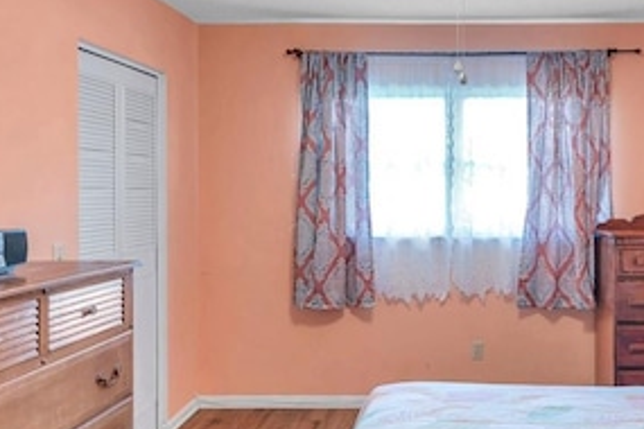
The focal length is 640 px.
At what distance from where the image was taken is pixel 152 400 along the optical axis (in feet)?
13.1

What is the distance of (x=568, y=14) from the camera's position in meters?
3.64

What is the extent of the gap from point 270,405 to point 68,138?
2143 mm

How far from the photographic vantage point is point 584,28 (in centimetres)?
377

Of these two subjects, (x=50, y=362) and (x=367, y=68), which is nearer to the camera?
(x=50, y=362)

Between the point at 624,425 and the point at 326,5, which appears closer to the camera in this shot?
the point at 624,425

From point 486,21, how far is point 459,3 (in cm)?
41

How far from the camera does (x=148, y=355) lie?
395 cm

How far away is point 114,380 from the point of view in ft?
7.70

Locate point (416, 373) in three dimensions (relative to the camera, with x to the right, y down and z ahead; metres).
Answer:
(0.62, 1.01, 4.09)

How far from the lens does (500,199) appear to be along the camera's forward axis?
3.89 m

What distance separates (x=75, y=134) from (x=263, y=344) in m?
1.84

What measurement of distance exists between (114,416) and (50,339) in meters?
0.45

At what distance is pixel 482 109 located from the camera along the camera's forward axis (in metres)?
3.90

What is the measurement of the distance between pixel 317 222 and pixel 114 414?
6.43 feet

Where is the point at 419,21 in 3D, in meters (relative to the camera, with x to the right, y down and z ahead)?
(0.62, -1.22, 3.96)

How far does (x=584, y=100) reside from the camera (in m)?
3.73

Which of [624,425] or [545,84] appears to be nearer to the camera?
[624,425]

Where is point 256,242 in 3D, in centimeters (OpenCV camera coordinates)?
(-38, 17, 429)

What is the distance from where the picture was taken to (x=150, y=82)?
384 centimetres

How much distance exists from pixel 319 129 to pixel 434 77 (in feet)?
2.60
